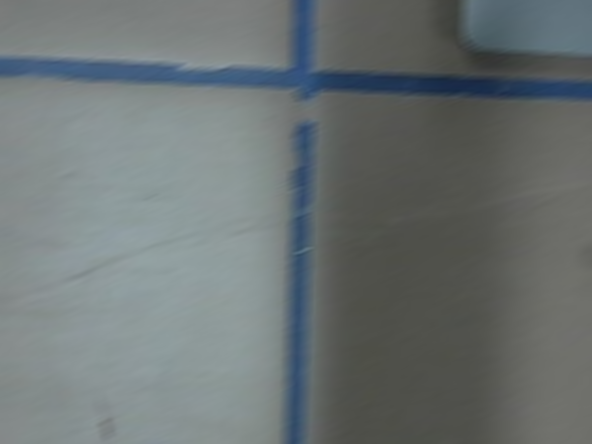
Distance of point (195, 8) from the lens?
17.1 in

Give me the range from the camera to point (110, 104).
17.6 in

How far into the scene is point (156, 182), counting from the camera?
18.0 in

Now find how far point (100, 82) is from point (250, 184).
3.6 in

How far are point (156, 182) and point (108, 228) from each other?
1.4 in

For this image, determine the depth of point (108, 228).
18.2 in

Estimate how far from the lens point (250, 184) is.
17.9 in

